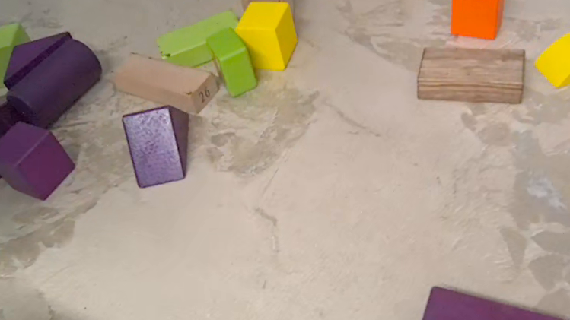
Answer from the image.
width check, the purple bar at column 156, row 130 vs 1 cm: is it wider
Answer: Yes
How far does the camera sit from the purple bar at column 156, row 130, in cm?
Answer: 30.1 cm
